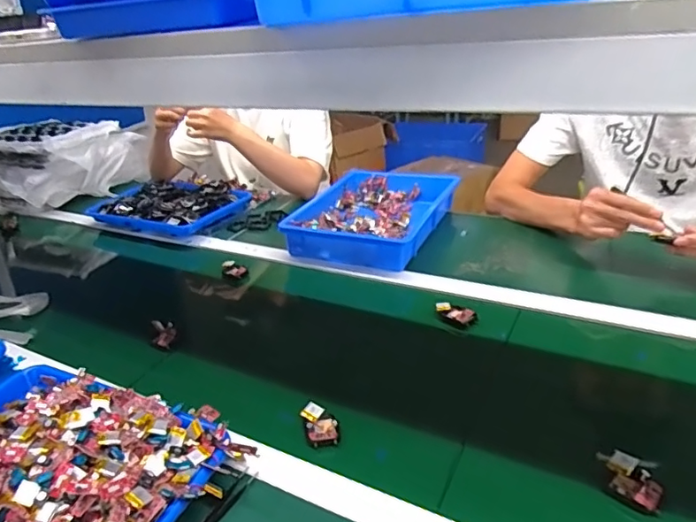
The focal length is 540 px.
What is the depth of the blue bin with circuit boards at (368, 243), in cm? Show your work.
Edge pixels: (284, 217), (436, 227)
True span: about 30.4 cm
Span in pixels = sqrt((436 - 284)^2 + (227 - 217)^2) = 152 px
Distance = focal length * true span / span in pixels = 540 * 30.4 / 152 = 108.0 cm
